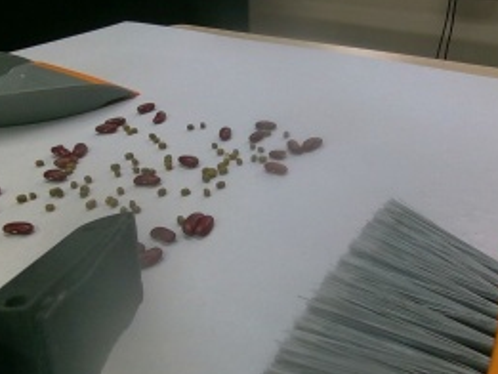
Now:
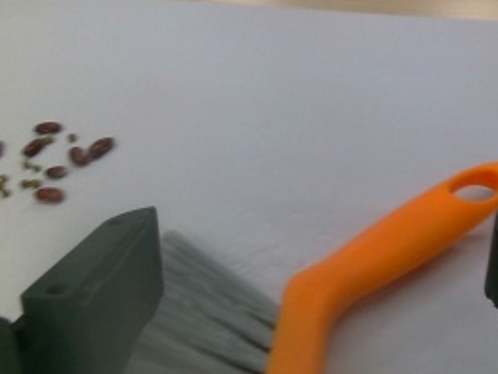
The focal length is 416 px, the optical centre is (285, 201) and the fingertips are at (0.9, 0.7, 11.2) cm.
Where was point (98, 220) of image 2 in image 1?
[319, 190]
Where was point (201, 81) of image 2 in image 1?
[387, 111]
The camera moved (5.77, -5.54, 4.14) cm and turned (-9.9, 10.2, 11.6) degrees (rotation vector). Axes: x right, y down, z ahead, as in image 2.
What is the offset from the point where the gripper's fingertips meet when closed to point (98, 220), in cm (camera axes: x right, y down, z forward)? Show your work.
In image 1: (319, 190)
Lens distortion: small
Corrected for the turn = (319, 190) rotated by (9.9, -10.2, -11.6) degrees = (235, 118)
Parallax in x = 235 − 98 = 137 px
Pixels from centre = 235 − 285 = -50 px
Depth = (focal length × move right − pixels from centre × move ahead) / parallax = (416 × 5.77 − (-50) × 4.14) / 137 = (2400.32 − (-207)) / 137 = 2607.32 / 137 = 19.0 cm
Right of the camera = (x − centre x) × depth / focal length = (98 − 285) × 19.0 / 416 = -8.5 cm
Down from the camera = (y − centre y) × depth / focal length = (220 − 201) × 19.0 / 416 = 0.9 cm
Offset = (right, down, depth) − fingertips = (-8.5, 0.9, 19.0) − (0.9, 0.7, 11.2) = (-9.4, 0.2, 7.8) cm
Is that point where the fingertips would close? no
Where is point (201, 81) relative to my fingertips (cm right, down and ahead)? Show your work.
In image 1: (387, 111)
Lens distortion: small
Corrected for the turn = (387, 111) rotated by (9.9, -10.2, -11.6) degrees = (287, 23)
Parallax in x = 287 − 201 = 86 px
Pixels from centre = 287 − 285 = 2 px
Depth = (focal length × move right − pixels from centre × move ahead) / parallax = (416 × 5.77 − 2 × 4.14) / 86 = (2400.32 − 8.28) / 86 = 2392.04 / 86 = 27.8 cm
Right of the camera = (x − centre x) × depth / focal length = (201 − 285) × 27.8 / 416 = -5.6 cm
Down from the camera = (y − centre y) × depth / focal length = (81 − 201) × 27.8 / 416 = -8.0 cm
Offset = (right, down, depth) − fingertips = (-5.6, -8.0, 27.8) − (0.9, 0.7, 11.2) = (-6.5, -8.7, 16.6) cm
Is that point where the fingertips would close? no
